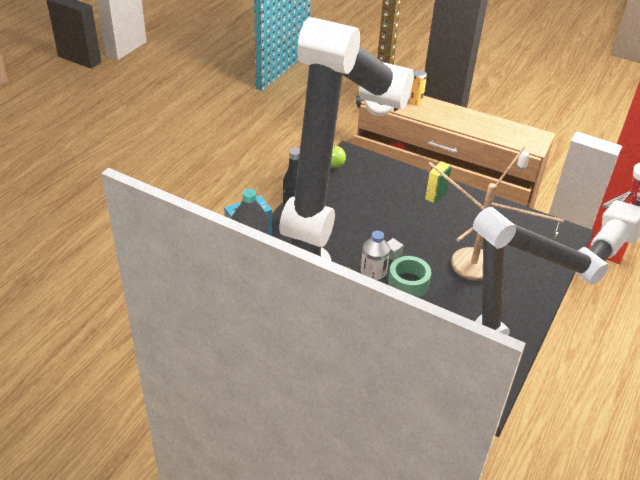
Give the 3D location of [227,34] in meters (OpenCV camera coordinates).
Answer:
(-0.553, -1.228, 4.685)

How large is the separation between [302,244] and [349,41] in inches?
20.41

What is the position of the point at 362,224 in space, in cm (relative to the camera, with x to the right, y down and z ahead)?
(11.6, -4.2, 214.7)

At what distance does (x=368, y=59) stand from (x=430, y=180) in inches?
15.00

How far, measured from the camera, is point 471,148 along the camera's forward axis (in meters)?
3.013

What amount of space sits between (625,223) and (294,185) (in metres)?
0.811

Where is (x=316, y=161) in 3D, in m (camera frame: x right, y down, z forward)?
(-0.008, -0.178, 1.775)

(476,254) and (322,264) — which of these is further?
(476,254)

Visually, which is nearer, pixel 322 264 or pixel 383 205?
pixel 322 264

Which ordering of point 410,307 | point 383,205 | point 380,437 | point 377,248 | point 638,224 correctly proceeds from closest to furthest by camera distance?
point 410,307
point 380,437
point 638,224
point 377,248
point 383,205

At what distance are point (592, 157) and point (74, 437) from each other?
2075mm

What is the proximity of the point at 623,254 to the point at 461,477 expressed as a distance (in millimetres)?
2143

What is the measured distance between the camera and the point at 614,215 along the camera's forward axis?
1.691m

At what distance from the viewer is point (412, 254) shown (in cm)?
206.7

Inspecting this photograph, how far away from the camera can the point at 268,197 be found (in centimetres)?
357.7

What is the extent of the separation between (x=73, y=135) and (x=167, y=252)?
2606 millimetres

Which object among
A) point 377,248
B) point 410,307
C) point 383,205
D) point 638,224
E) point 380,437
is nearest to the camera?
point 410,307

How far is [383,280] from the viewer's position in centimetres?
198.8

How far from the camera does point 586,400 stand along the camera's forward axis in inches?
110.55

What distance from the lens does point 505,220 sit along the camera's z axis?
143.7 centimetres

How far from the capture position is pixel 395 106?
1880mm

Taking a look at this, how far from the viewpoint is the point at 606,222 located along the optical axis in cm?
170.9

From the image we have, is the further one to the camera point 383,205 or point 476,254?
point 383,205
